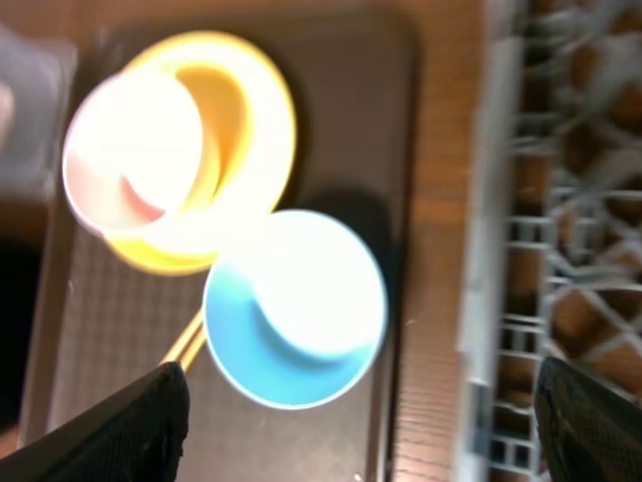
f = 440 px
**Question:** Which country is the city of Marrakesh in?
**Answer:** Marrakesh is in Morocco.

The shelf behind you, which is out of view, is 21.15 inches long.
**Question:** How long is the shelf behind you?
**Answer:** The shelf behind me is 21.15 inches long.

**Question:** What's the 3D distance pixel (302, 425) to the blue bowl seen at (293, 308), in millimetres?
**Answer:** 81 millimetres

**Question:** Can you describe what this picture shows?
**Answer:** A blurry view from above shows pink, yellow and blue bowls with a pair of thin sticks on a dark tray, next to a light-coloured openwork basket or rack on a brown wooden surface.

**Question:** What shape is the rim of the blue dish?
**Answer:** Round

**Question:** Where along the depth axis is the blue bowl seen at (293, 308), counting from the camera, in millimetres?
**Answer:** 310 millimetres

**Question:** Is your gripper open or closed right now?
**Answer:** My gripper is open.

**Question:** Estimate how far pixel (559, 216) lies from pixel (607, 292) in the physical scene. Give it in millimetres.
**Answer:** 53 millimetres

